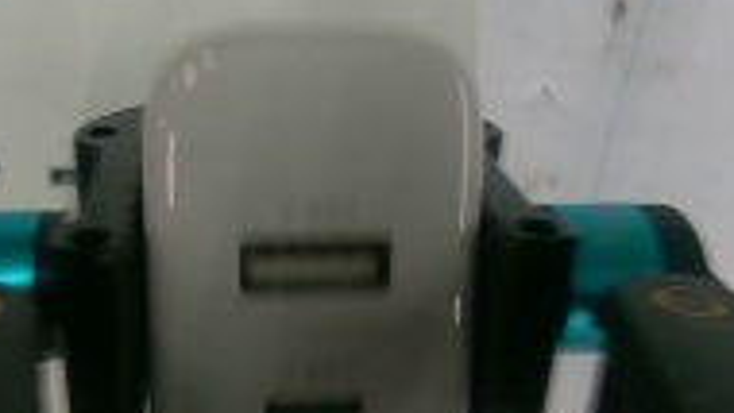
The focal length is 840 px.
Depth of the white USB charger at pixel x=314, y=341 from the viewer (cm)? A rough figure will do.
The white USB charger at pixel x=314, y=341 sits about 7 cm away.

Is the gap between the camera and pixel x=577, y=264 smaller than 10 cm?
Yep.

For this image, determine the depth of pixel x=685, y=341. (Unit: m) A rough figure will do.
I'd estimate 0.07 m.

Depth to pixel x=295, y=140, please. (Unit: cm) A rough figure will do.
Approximately 6 cm.

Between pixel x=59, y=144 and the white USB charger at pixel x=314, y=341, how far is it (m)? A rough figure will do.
Just about 0.06 m.

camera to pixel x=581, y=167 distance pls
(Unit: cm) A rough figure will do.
16 cm.

